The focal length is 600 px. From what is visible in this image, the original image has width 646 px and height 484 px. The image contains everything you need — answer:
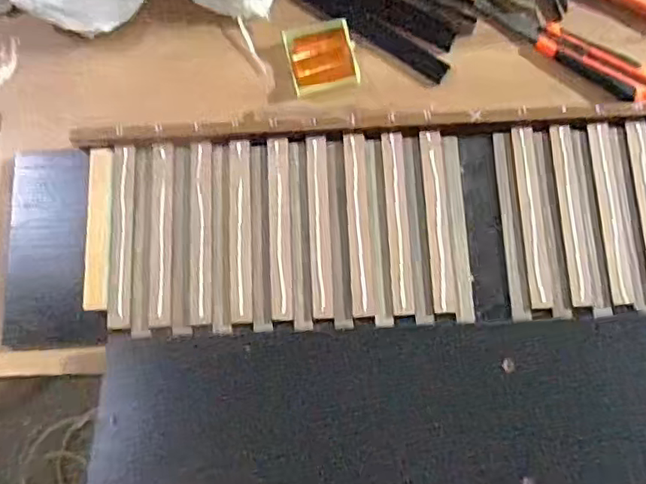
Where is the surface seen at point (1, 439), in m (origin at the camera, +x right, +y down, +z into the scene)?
(-0.756, 0.464, 1.439)

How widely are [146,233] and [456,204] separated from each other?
29.2 cm

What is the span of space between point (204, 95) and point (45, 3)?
0.565 feet

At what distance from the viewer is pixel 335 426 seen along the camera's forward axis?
0.533m

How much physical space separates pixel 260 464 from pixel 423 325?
0.188 m

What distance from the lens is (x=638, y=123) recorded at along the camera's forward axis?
0.570m

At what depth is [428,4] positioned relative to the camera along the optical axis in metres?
0.617

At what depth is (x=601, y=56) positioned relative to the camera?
1.968ft

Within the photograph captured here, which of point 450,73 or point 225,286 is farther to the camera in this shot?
point 450,73

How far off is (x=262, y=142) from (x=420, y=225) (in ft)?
0.558

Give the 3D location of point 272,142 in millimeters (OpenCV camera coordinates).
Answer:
(-48, -96, 580)

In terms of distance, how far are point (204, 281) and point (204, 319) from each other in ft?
0.114

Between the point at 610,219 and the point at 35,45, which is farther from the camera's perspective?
the point at 35,45

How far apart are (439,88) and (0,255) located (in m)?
0.461

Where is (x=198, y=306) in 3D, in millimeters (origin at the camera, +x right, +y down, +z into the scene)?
(-113, 58, 550)

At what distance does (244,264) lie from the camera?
0.555 m

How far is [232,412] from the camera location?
20.98 inches

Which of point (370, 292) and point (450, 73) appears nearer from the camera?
point (370, 292)

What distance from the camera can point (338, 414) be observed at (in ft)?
1.756

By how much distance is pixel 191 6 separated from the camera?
0.633 meters

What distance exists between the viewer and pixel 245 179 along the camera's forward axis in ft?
1.883
